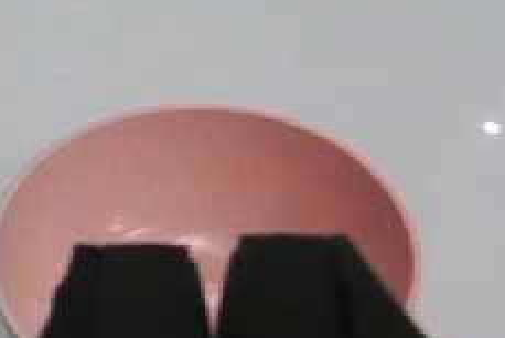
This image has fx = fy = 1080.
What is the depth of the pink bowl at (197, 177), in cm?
38.6
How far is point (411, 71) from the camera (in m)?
0.528
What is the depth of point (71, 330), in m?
0.100
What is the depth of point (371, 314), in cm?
10.1
